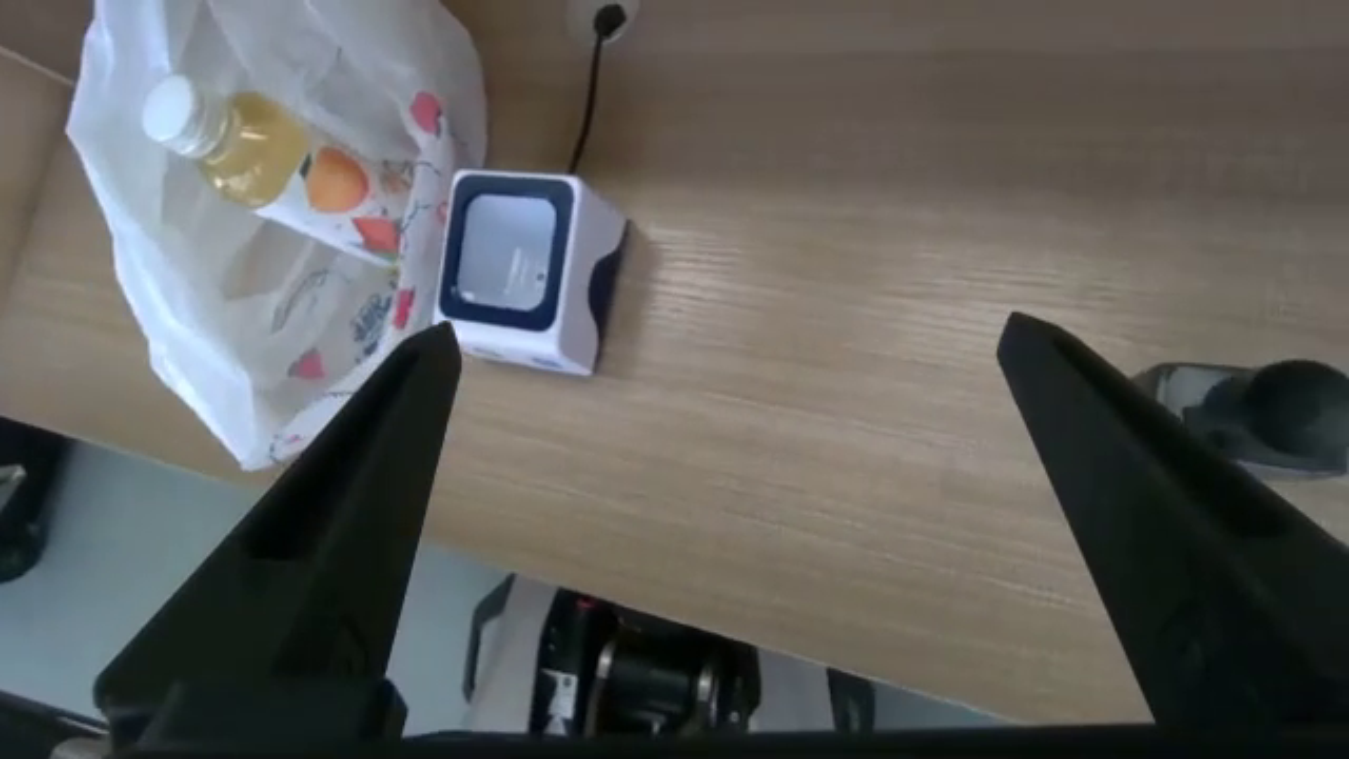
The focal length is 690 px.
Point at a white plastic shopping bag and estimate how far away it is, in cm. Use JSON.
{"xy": [275, 317], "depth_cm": 54.2}
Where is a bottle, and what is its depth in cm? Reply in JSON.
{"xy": [275, 165], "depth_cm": 38.7}
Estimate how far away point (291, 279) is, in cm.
54.7
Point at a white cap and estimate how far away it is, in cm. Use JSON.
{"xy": [184, 117], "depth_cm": 35.0}
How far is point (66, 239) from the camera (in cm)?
65.2
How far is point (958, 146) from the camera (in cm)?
40.2
